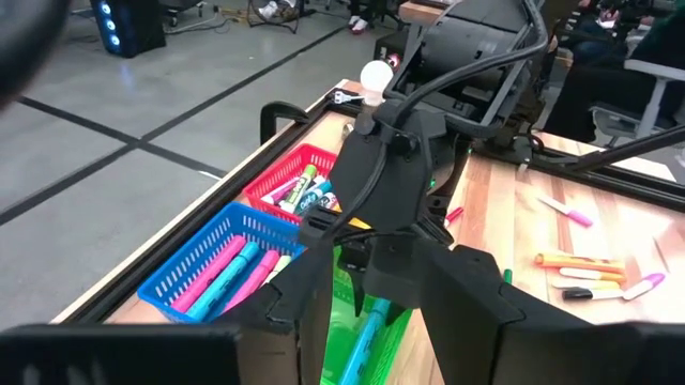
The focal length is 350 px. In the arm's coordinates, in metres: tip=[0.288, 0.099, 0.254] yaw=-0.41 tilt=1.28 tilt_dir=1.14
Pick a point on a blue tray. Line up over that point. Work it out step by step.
Blue tray: at (198, 262)
Going straight down, the gripper lands: below the image
Offset right in the image ~ -0.163 m
Offset up in the image ~ 0.193 m
Image right, in the arm's axes = (cos(yaw), sin(yaw)) = (cos(-0.41), sin(-0.41)) = (0.917, -0.399)
Image up, in the arm's axes = (-sin(yaw), cos(yaw)) = (0.399, 0.917)
Move = offset right * image right + offset up * image up = -0.163 * (0.917, -0.399) + 0.193 * (0.399, 0.917) = (-0.072, 0.242) m
Goal = tip + move = (0.288, 0.099) + (-0.072, 0.242) = (0.216, 0.341) m
Distance to move = sqrt((-0.072)**2 + 0.242**2) = 0.252 m
Lined up to begin with (within 0.02 m)? 0.252 >= 0.02, so no
